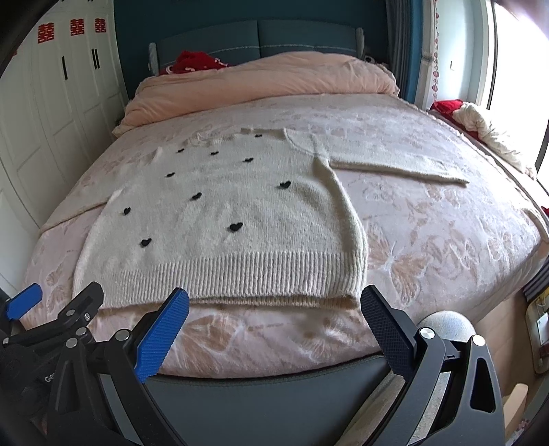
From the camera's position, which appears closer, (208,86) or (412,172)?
(412,172)

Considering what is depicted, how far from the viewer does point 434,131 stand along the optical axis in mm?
673

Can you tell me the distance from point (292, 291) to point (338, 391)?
0.435 feet

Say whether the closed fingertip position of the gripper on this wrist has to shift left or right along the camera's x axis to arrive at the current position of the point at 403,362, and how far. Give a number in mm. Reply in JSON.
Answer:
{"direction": "right", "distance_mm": 49}

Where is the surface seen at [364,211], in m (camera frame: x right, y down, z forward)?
(0.151, -0.033, 0.333)

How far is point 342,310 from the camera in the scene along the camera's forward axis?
224 mm

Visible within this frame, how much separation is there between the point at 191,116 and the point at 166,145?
0.34m

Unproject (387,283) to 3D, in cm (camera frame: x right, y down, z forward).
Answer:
(14.6, 6.8, 24.0)

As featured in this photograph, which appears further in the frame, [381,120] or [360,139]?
[381,120]

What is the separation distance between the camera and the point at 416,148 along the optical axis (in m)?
0.53

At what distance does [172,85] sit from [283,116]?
27.92 inches

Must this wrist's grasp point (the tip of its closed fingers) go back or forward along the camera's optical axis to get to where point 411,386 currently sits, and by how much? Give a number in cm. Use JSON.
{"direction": "back", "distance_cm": 8.9}

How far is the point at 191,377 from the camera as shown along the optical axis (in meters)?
0.20

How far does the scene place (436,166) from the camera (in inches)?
17.27

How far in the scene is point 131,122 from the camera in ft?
2.72

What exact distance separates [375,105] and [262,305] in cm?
114.4

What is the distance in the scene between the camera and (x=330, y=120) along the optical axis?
2.205 feet

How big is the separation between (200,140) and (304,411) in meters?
0.66

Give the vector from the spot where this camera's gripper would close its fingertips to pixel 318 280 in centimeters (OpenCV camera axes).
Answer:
(5.1, 2.2, 11.3)

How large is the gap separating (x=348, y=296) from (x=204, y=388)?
0.658 ft

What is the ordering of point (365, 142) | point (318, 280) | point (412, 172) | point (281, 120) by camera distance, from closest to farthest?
1. point (318, 280)
2. point (412, 172)
3. point (365, 142)
4. point (281, 120)

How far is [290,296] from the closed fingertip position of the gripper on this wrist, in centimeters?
11.3

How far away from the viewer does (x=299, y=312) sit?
0.23 m

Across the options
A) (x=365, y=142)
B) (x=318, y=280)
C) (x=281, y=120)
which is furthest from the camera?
(x=281, y=120)

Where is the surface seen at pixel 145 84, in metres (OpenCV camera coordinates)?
(-0.869, -0.989, 0.975)

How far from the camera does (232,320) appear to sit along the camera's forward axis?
0.743 ft

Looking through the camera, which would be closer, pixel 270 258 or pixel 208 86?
pixel 270 258
